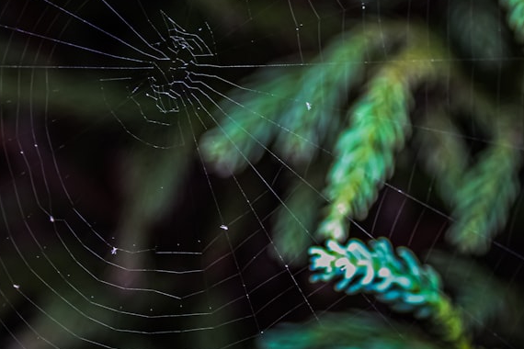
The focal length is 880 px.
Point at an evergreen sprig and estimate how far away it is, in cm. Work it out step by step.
Pixel: (373, 139)
Edges: (327, 238), (415, 47)
Size in pixels = √((415 − 327)² + (238 − 47)²) = 210 px
Actual size ≈ 7.0 cm
Distance = focal length × actual size ÷ size in pixels = 880 × 7.0 ÷ 210 = 29.3 cm
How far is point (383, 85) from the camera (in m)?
0.299
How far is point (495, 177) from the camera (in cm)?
30.1
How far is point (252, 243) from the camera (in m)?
0.399
